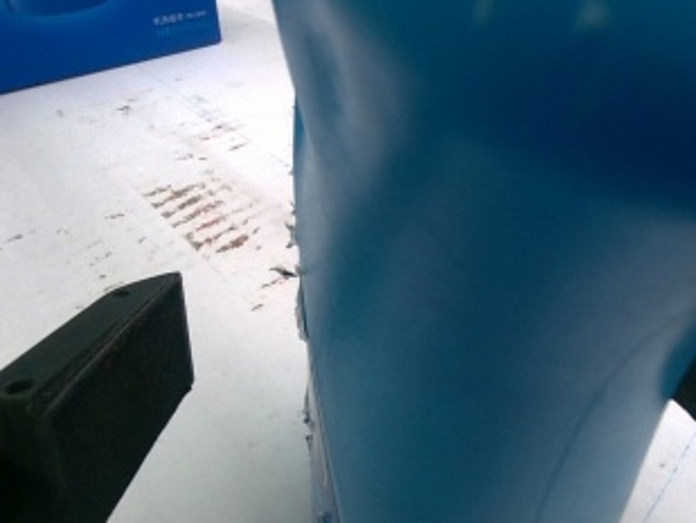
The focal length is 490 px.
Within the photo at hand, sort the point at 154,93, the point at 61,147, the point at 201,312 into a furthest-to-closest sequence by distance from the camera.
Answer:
the point at 154,93, the point at 61,147, the point at 201,312

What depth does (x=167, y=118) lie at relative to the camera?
0.339m

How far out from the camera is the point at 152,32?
41.1 centimetres

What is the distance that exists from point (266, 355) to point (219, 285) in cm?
4.6

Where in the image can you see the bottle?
(532, 217)

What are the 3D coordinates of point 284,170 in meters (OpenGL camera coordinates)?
(-0.036, 0.053, -0.287)

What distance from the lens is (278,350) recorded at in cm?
18.9

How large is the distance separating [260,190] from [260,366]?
4.63 inches

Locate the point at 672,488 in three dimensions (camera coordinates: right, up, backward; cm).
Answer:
(10.2, -7.1, -14.6)

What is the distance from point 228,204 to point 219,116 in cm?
10.8

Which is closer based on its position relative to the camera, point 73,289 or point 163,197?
point 73,289

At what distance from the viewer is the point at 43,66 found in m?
0.373

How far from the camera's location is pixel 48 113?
13.57 inches

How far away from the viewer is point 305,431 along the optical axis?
0.164m

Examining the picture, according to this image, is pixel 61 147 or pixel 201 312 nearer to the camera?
pixel 201 312

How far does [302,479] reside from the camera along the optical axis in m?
0.148

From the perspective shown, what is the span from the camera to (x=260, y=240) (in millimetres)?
240

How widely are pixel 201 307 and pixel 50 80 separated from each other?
11.25 inches
